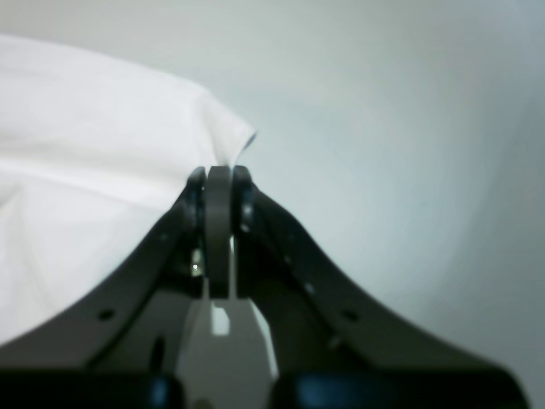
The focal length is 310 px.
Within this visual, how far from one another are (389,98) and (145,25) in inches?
6.49

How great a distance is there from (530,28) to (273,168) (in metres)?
0.276

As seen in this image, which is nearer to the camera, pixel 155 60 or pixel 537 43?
pixel 155 60

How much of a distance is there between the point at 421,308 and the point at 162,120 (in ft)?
0.609

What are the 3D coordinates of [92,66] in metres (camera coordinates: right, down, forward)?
(-0.101, -0.078, 0.166)

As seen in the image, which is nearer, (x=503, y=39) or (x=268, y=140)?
(x=268, y=140)

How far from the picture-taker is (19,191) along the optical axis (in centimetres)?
14.4

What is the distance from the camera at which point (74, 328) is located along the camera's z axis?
0.169 ft

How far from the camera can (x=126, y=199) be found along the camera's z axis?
0.491 ft

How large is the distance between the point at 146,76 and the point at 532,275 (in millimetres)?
281

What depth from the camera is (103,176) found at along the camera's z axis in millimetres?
152

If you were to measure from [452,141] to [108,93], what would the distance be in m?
0.226

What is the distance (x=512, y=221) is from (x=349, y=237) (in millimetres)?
128

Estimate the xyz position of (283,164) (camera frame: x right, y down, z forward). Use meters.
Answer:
(0.006, -0.024, 0.187)

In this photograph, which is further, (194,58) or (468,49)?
(468,49)

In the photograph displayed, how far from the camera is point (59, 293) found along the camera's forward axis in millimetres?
136

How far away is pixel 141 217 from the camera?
0.150m

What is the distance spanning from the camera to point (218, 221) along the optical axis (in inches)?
3.75

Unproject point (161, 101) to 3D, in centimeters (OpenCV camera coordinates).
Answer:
(-6.3, -5.8, 17.0)

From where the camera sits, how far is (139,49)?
0.176 meters

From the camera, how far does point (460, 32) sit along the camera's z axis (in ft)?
0.838
